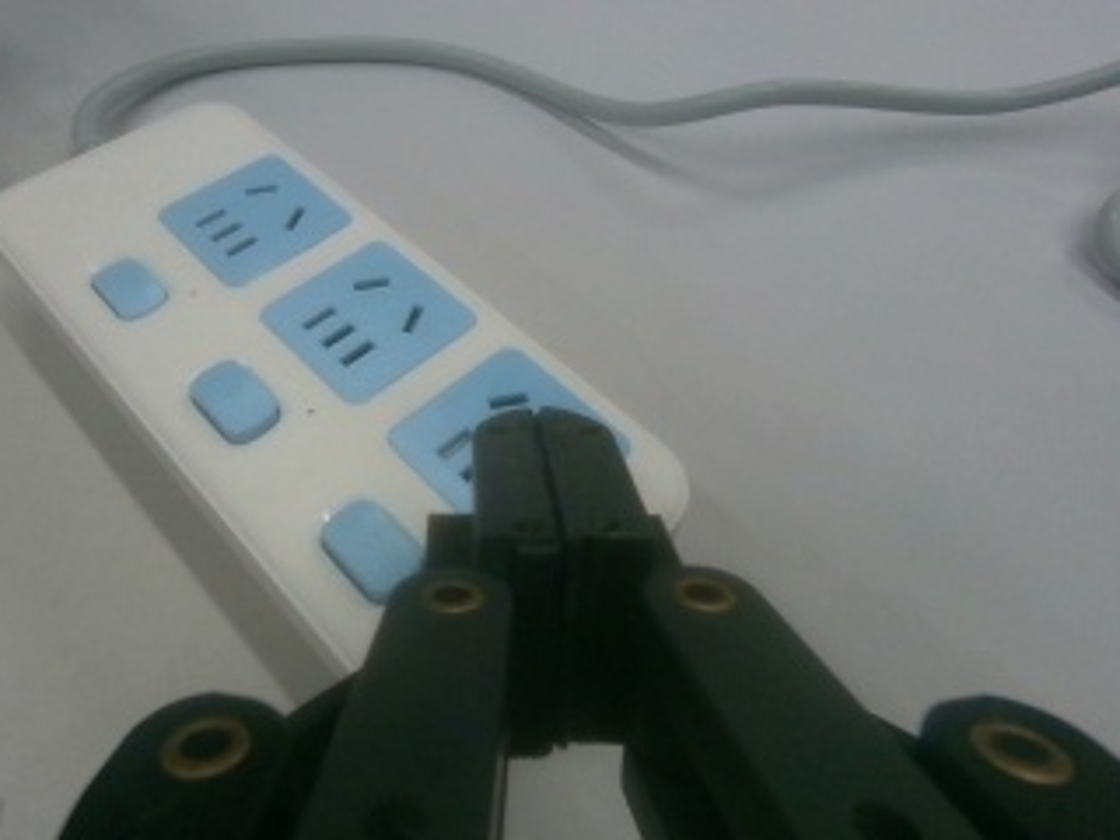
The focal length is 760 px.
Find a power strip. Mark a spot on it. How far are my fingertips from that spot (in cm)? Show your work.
Where the fingertips would meet: at (527, 463), depth: about 11.2 cm
Power strip: at (306, 351), depth: about 15.5 cm
Forward = object depth - fingertip depth = 15.5 - 11.2 = 4.3 cm
Right of the fingertips: about -4.2 cm
Down from the fingertips: about -2.0 cm
Straight-line distance = sqrt(forward^2 + right^2 + down^2) = sqrt(4.3^2 + (-4.2)^2 + (-2.0)^2) = 6.3 cm
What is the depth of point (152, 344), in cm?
15.6
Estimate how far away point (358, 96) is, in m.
0.252
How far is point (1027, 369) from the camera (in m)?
0.194
